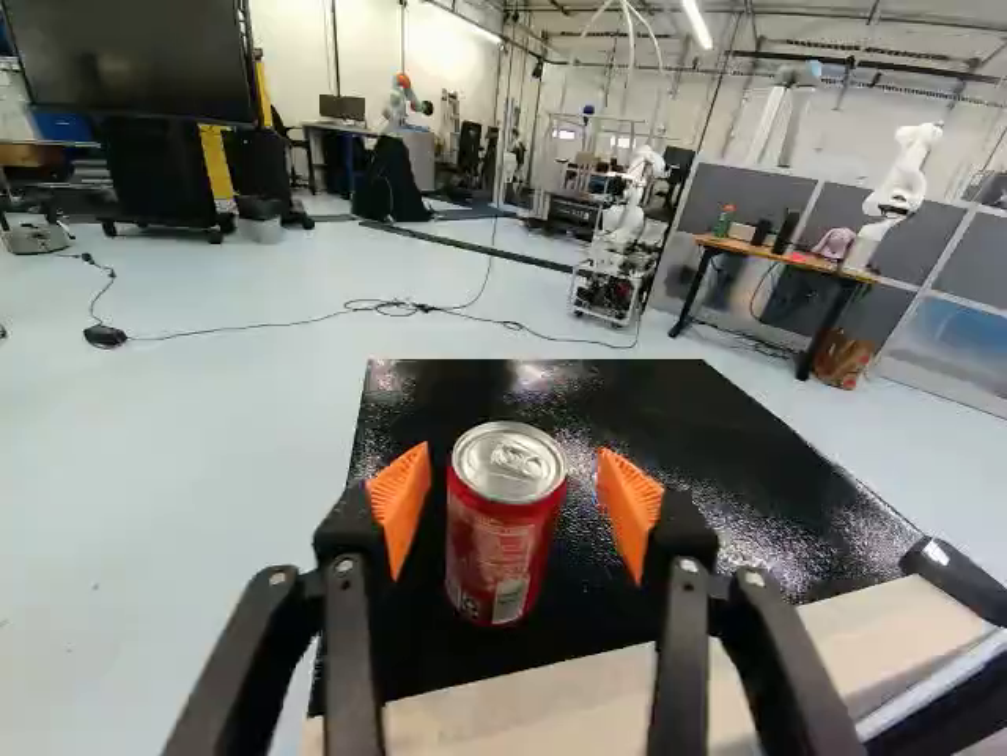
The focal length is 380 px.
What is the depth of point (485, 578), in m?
0.217
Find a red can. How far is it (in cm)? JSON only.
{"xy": [505, 542], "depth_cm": 20.5}
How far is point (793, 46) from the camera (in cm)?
605.3
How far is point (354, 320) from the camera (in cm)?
234.4
